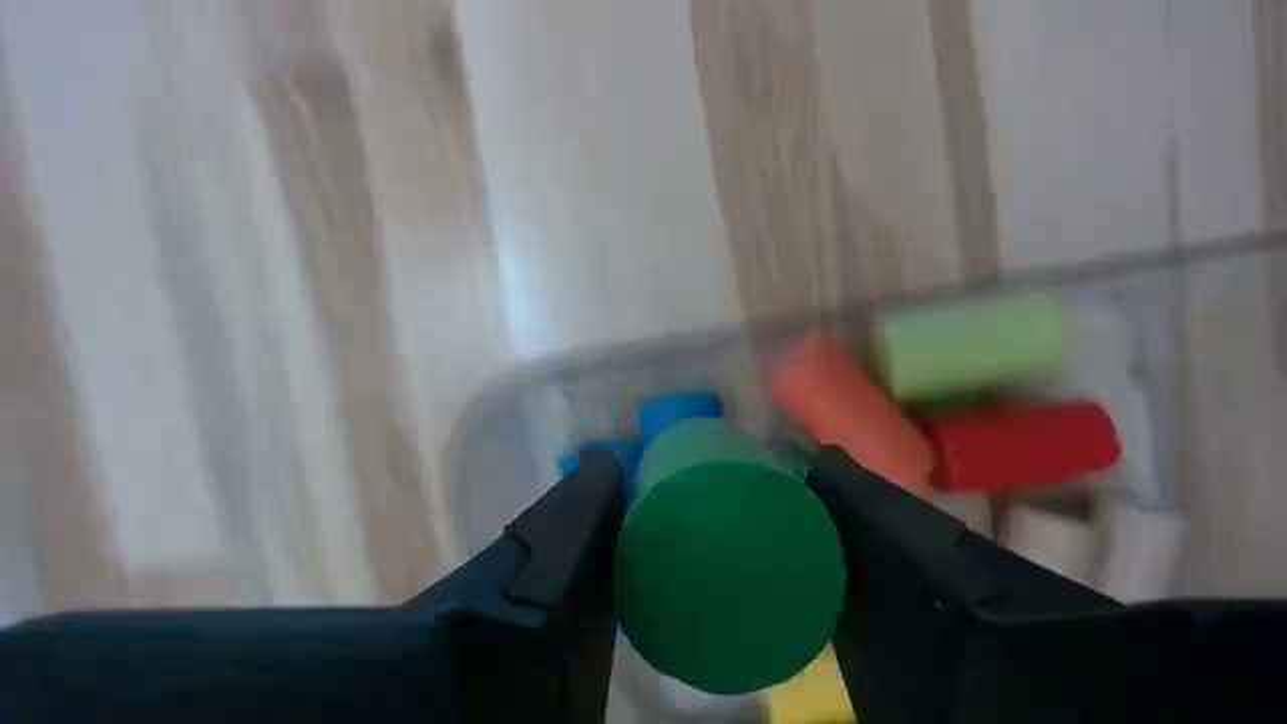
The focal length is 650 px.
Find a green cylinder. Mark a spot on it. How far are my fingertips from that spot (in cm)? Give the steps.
Where the fingertips would meet: at (710, 482), depth ≈ 11.0 cm
Green cylinder: at (728, 568), depth ≈ 8.0 cm
Forward = object depth − fingertip depth = 8.0 − 11.0 = -3.0 cm
Right of the fingertips ≈ 0.0 cm
Down from the fingertips ≈ 0.5 cm
Total distance = √(forward² + right² + down²) = √((-3.0)² + 0.0² + 0.5²) = 3.0 cm
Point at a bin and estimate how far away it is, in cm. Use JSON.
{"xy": [503, 403], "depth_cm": 26.0}
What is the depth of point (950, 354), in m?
0.23
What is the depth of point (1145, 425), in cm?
26.3
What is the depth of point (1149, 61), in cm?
25.3
